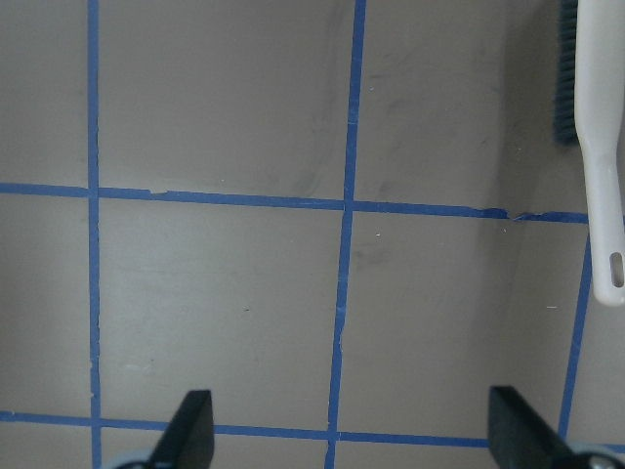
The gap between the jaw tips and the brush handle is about 360 mm.
